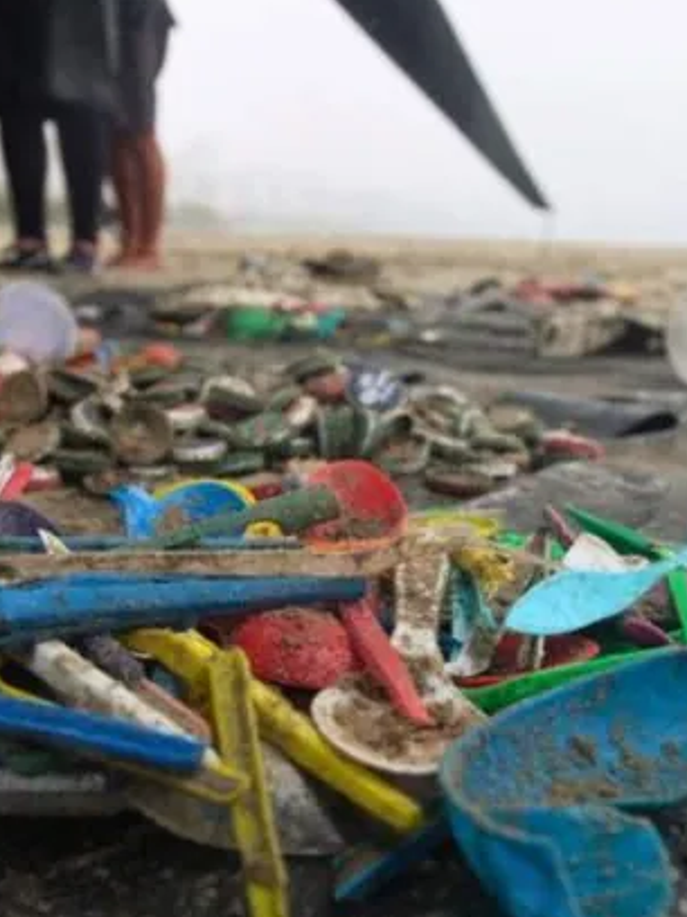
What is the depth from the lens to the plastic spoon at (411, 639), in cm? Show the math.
Edges: (447, 553), (331, 745)
Actual size across the view ≈ 7.1 cm
Size in pixels = √((447 − 331)² + (745 − 553)²) = 224 px
Focal length ≈ 1150 px
Distance = focal length × actual size ÷ size in pixels = 1150 × 7.1 ÷ 224 = 36.5 cm
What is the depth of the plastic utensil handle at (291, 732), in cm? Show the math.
Edges: (144, 629), (414, 828)
Actual size across the view ≈ 10.1 cm
Size in pixels = √((414 − 144)² + (828 − 629)²) = 335 px
Distance = focal length × actual size ÷ size in pixels = 1150 × 10.1 ÷ 335 = 34.7 cm
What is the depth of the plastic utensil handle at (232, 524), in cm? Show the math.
Edges: (161, 546), (332, 492)
Actual size across the view ≈ 8.4 cm
Size in pixels = √((332 − 161)² + (546 − 492)²) = 179 px
Distance = focal length × actual size ÷ size in pixels = 1150 × 8.4 ÷ 179 = 54.0 cm
